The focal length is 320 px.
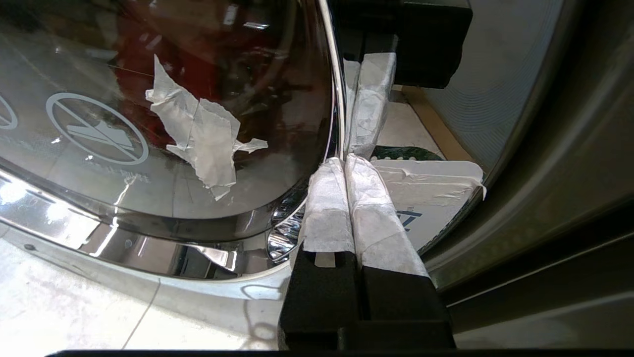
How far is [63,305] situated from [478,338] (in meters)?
0.694

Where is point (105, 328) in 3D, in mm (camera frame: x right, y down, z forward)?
(-392, 279, 585)

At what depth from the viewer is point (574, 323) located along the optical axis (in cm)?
18.8

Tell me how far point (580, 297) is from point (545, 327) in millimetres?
38

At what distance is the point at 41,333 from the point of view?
1.840 ft

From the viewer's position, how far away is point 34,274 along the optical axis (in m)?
0.607

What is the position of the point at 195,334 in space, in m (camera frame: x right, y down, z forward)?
(-0.237, 0.305, 0.616)

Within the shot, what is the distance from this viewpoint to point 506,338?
23.8 centimetres

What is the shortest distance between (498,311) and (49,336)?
711mm

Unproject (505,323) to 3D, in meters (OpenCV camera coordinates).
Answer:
(0.137, 0.107, 0.232)

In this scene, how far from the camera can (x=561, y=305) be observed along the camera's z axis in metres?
0.192

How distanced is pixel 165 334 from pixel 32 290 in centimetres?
25.8

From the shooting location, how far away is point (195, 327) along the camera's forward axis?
623mm

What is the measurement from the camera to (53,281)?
609 mm

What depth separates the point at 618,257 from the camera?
0.164 m

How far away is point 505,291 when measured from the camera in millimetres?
232

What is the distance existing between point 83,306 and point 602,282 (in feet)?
2.461
